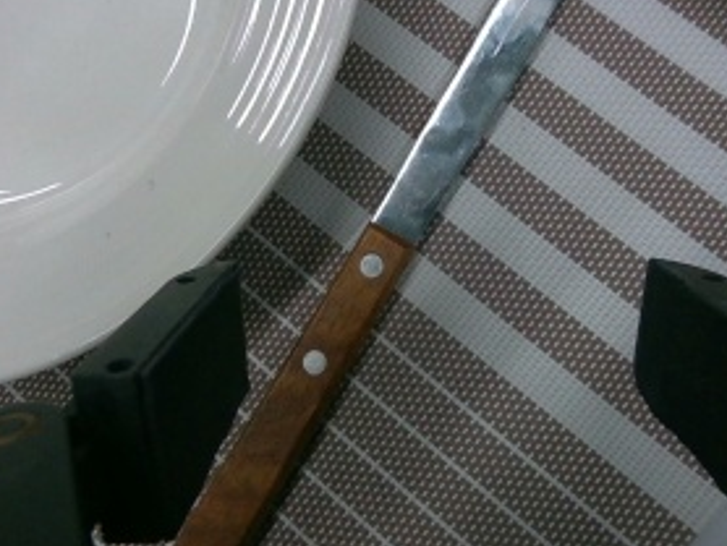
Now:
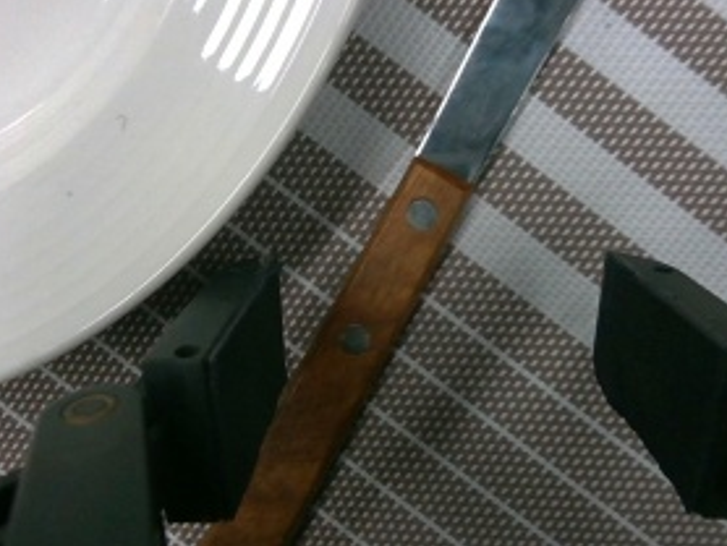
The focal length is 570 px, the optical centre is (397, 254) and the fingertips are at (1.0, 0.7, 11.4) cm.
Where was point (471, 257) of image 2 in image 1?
[414, 304]
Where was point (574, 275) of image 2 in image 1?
[497, 321]
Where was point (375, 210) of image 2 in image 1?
[340, 263]
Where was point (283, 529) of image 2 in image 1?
[247, 521]
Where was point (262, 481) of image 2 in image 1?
[232, 479]
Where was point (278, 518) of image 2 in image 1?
[243, 512]
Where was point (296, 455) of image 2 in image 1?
[262, 458]
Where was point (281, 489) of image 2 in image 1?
[247, 487]
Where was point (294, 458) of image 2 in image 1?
[259, 460]
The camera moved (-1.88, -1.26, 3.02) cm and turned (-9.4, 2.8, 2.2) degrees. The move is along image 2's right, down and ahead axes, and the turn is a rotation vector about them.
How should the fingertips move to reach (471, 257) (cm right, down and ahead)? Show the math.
In image 1: (414, 304)
Lens distortion: small
Corrected for the turn = (414, 304) rotated by (9.4, -2.8, -2.2) degrees = (386, 210)
Parallax in x = 386 − 471 = -85 px
Pixels from centre = 386 − 397 = -11 px
Depth = (focal length × move right − pixels from centre × move ahead) / parallax = (570 × (-1.88) − (-11) × 3.02) / (-85) = (-1071.6 − (-33.22)) / (-85) = -1038.38 / (-85) = 12.2 cm
Right of the camera = (x − centre x) × depth / focal length = (471 − 397) × 12.2 / 570 = 1.6 cm
Down from the camera = (y − centre y) × depth / focal length = (257 − 254) × 12.2 / 570 = 0.1 cm
Offset = (right, down, depth) − fingertips = (1.6, 0.1, 12.2) − (1.0, 0.7, 11.4) = (0.6, -0.6, 0.8) cm
Between the fingers? maybe
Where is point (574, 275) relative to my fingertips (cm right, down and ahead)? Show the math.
In image 1: (497, 321)
Lens distortion: small
Corrected for the turn = (497, 321) rotated by (9.4, -2.8, -2.2) degrees = (469, 224)
Parallax in x = 469 − 574 = -105 px
Pixels from centre = 469 − 397 = 72 px
Depth = (focal length × move right − pixels from centre × move ahead) / parallax = (570 × (-1.88) − 72 × 3.02) / (-105) = (-1071.6 − 217.44) / (-105) = -1289.04 / (-105) = 12.3 cm
Right of the camera = (x − centre x) × depth / focal length = (574 − 397) × 12.3 / 570 = 3.8 cm
Down from the camera = (y − centre y) × depth / focal length = (275 − 254) × 12.3 / 570 = 0.5 cm
Offset = (right, down, depth) − fingertips = (3.8, 0.5, 12.3) − (1.0, 0.7, 11.4) = (2.8, -0.2, 0.9) cm
Between the fingers? maybe
